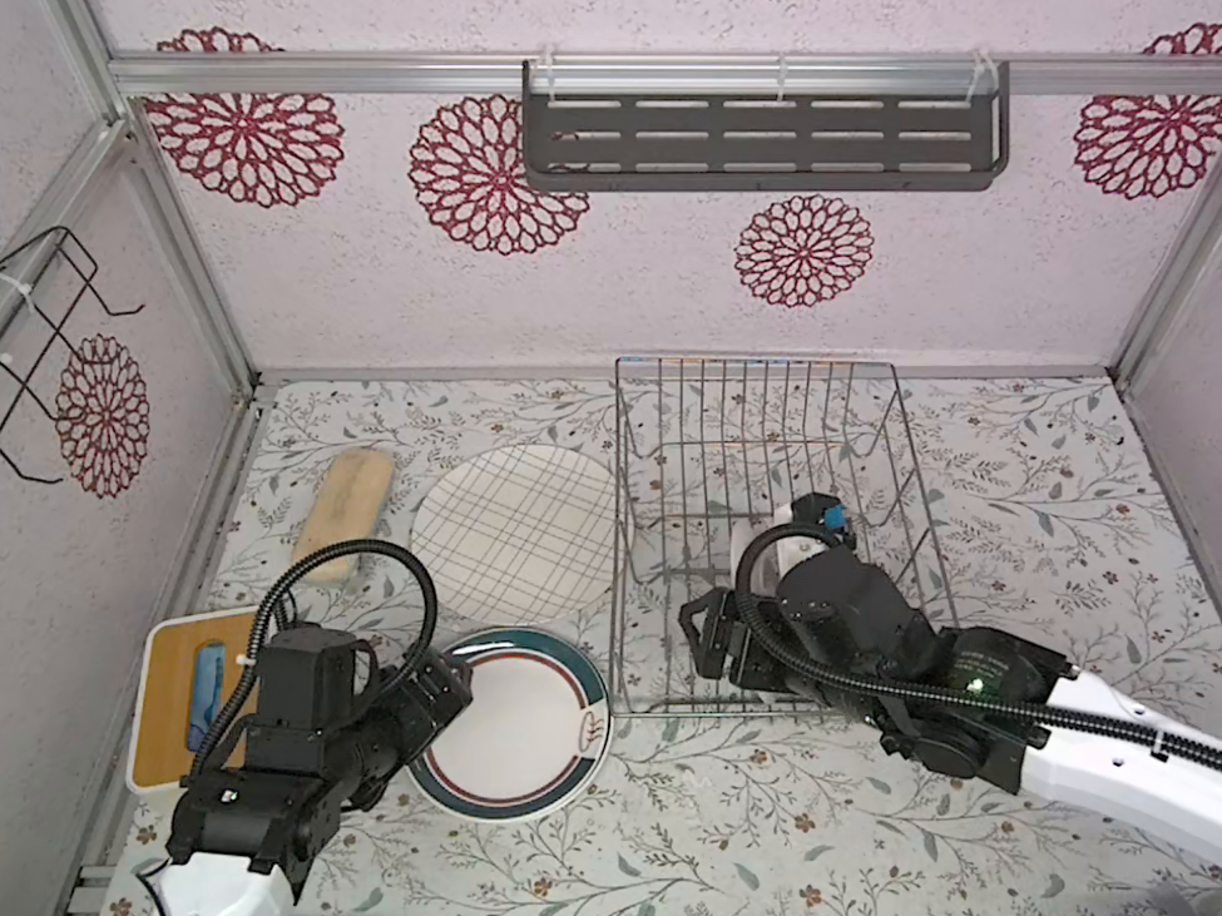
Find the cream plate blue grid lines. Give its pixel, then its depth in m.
(510, 534), 1.073 m
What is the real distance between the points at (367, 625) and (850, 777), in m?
0.524
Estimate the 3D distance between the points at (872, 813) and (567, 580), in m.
0.394
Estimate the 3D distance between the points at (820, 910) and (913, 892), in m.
0.087
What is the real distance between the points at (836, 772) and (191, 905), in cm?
58.8
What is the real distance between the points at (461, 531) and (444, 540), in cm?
2.2
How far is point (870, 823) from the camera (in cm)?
87.2
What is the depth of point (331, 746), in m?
0.645
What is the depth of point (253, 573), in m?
1.044
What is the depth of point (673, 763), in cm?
90.8
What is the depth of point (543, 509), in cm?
109.7
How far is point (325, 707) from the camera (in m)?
0.622
